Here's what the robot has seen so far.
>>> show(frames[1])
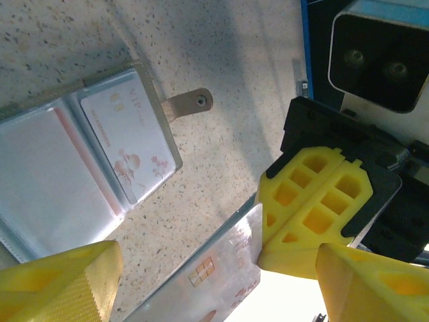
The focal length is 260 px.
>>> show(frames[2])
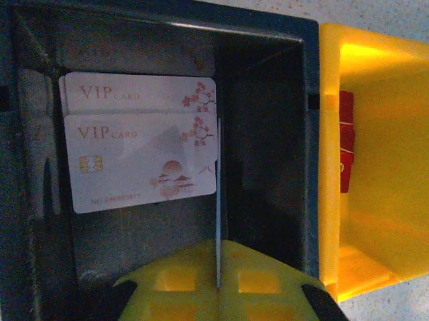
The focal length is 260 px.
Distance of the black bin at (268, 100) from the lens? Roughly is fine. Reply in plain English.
From the lens, the black bin at (268, 100) is about 133 millimeters away.
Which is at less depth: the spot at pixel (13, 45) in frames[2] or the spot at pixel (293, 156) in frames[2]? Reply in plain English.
Comparing the spot at pixel (13, 45) in frames[2] and the spot at pixel (293, 156) in frames[2], the smaller distance from the camera belongs to the spot at pixel (13, 45) in frames[2].
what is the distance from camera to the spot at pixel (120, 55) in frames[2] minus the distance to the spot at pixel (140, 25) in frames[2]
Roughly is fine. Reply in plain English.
Behind the spot at pixel (140, 25) in frames[2], at a greater camera distance, sits the spot at pixel (120, 55) in frames[2], by 30 millimeters.
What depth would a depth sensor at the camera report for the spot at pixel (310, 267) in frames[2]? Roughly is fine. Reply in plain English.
Seen from the camera, the spot at pixel (310, 267) in frames[2] lies at a depth of 120 millimeters.
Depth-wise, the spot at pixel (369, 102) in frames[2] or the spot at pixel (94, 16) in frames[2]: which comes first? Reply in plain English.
Out of the spot at pixel (369, 102) in frames[2] and the spot at pixel (94, 16) in frames[2], closest to the camera is the spot at pixel (94, 16) in frames[2].
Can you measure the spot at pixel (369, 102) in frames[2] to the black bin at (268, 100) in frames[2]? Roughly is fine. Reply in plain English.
The actual distance between the spot at pixel (369, 102) in frames[2] and the black bin at (268, 100) in frames[2] is close to 123 millimeters.
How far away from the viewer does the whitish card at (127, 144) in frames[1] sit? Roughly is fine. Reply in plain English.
The distance from the camera to the whitish card at (127, 144) in frames[1] is 198 millimeters.
